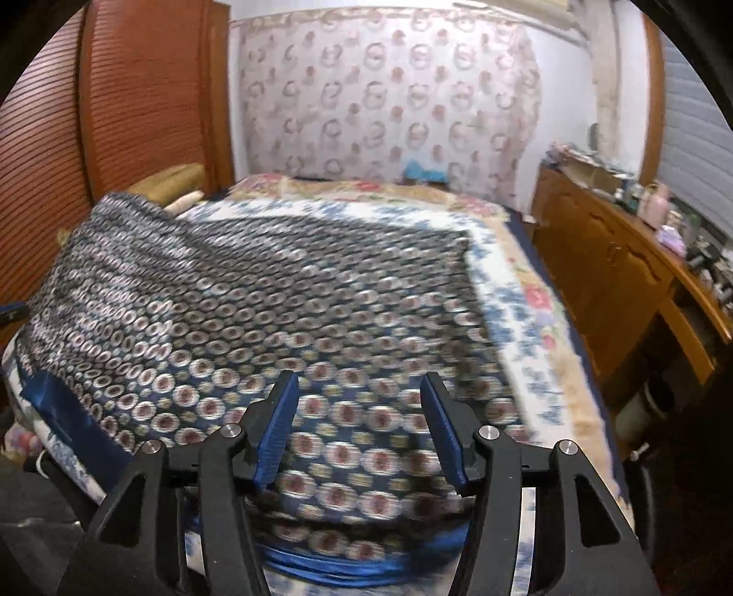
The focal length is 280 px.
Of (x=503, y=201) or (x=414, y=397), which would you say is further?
(x=503, y=201)

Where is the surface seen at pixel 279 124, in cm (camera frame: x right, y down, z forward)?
(-63.9, -142.0, 184.7)

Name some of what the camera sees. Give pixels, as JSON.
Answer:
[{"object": "wooden dresser", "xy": [619, 275]}]

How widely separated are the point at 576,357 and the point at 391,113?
1.92 m

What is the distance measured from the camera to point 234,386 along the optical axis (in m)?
0.16

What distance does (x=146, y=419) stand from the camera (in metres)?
0.12

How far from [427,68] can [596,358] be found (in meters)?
2.05

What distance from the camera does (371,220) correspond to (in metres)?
0.39

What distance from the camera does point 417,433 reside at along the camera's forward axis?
0.461ft

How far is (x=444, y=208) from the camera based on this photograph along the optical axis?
3.989 ft

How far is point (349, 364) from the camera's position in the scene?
0.590ft

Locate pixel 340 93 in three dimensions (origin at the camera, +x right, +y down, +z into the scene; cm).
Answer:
(-14.3, -153.7, 164.3)

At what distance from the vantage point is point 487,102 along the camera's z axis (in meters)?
1.45

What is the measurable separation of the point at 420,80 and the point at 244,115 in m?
1.42

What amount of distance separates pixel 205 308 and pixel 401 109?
80.74 inches

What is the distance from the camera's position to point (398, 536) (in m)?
0.10

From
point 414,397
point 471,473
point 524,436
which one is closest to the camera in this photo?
point 471,473

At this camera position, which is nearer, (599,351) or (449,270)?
(449,270)
